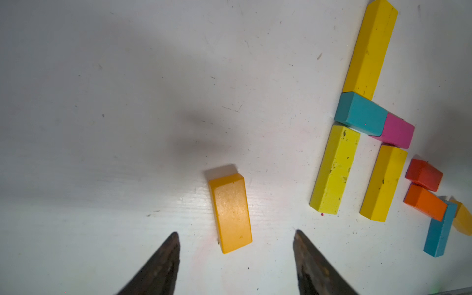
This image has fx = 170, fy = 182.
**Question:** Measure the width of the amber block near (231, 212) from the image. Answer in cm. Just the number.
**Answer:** 2.9

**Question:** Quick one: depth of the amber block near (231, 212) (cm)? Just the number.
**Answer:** 14.1

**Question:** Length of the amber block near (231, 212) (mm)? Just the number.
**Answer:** 62

